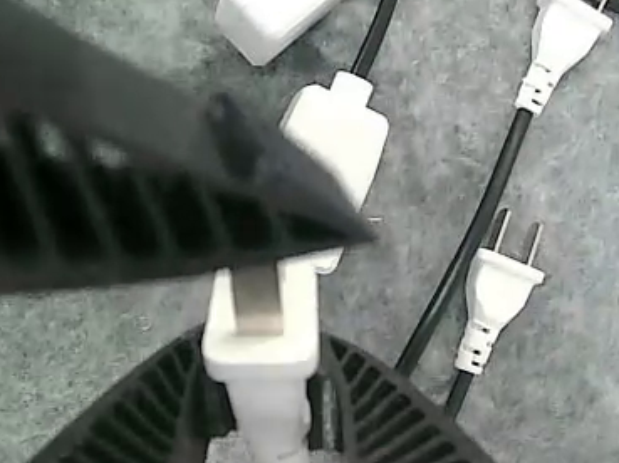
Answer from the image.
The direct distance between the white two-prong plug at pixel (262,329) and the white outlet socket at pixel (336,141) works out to 11.4 cm.
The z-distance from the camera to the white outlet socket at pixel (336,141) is 21.1 cm.
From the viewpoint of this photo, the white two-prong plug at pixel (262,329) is 10.5 cm away.
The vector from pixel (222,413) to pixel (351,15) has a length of 16.0 cm.
